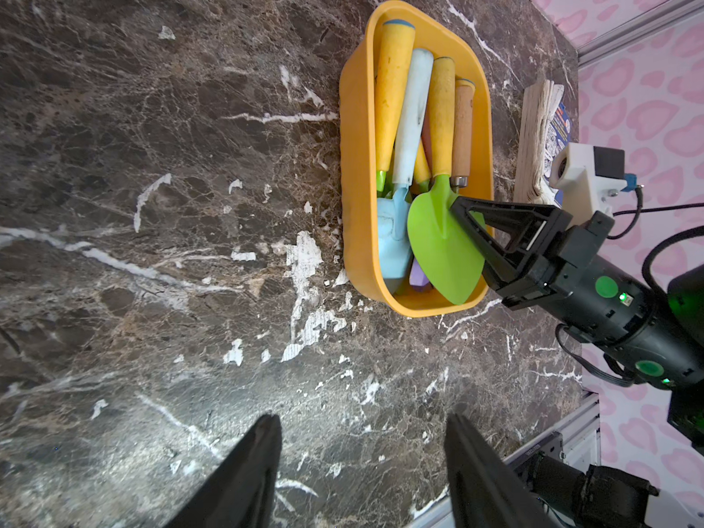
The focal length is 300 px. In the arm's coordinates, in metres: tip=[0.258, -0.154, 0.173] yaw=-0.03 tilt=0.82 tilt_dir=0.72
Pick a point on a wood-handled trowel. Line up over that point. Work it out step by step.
Wood-handled trowel: pixel (462, 132)
Spot straight below the gripper: (230, 345)
Error right in the image ≈ 0.186 m
Error up in the image ≈ 0.177 m
Image right, in the arm's axes = (cos(yaw), sin(yaw)) = (cos(-0.03), sin(-0.03)) = (1.000, -0.030)
Image up, in the arm's axes = (-sin(yaw), cos(yaw)) = (0.030, 1.000)
Move = error right × image right + error up × image up = 0.186 × (1.000, -0.030) + 0.177 × (0.030, 1.000) = (0.191, 0.171) m
New position = tip + move = (0.258, -0.154) + (0.191, 0.171) = (0.449, 0.017) m
Length of the move = √(0.191² + 0.171²) = 0.256 m
Already lined up (within 0.02 m)? 0.256 ≥ 0.02, so no
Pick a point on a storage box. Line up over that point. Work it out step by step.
Storage box: pixel (346, 182)
Spot straight below the gripper: (230, 345)
Error right in the image ≈ 0.088 m
Error up in the image ≈ 0.127 m
Image right, in the arm's axes = (cos(yaw), sin(yaw)) = (cos(-0.03), sin(-0.03)) = (1.000, -0.030)
Image up, in the arm's axes = (-sin(yaw), cos(yaw)) = (0.030, 1.000)
Move = error right × image right + error up × image up = 0.088 × (1.000, -0.030) + 0.127 × (0.030, 1.000) = (0.092, 0.124) m
New position = tip + move = (0.258, -0.154) + (0.092, 0.124) = (0.350, -0.030) m
Length of the move = √(0.092² + 0.124²) = 0.154 m
Already lined up (within 0.02 m)? 0.154 ≥ 0.02, so no
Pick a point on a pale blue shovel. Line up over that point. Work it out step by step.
Pale blue shovel: pixel (394, 247)
Spot straight below the gripper: (230, 345)
Error right in the image ≈ 0.125 m
Error up in the image ≈ 0.073 m
Image right, in the arm's axes = (cos(yaw), sin(yaw)) = (cos(-0.03), sin(-0.03)) = (1.000, -0.030)
Image up, in the arm's axes = (-sin(yaw), cos(yaw)) = (0.030, 1.000)
Move = error right × image right + error up × image up = 0.125 × (1.000, -0.030) + 0.073 × (0.030, 1.000) = (0.127, 0.069) m
New position = tip + move = (0.258, -0.154) + (0.127, 0.069) = (0.385, -0.085) m
Length of the move = √(0.127² + 0.069²) = 0.145 m
Already lined up (within 0.02 m)? 0.145 ≥ 0.02, so no
